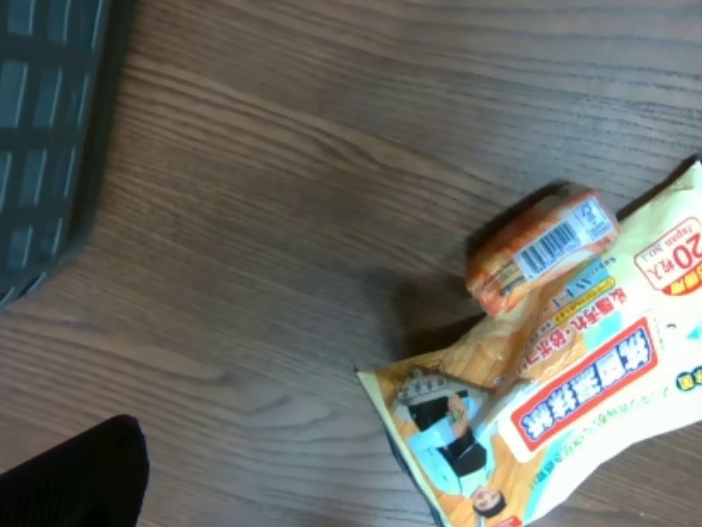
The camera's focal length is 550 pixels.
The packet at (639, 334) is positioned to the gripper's right.
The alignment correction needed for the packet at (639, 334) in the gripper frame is 109 millimeters right and 87 millimeters down.
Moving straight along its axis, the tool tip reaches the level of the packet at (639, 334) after 162 millimeters.
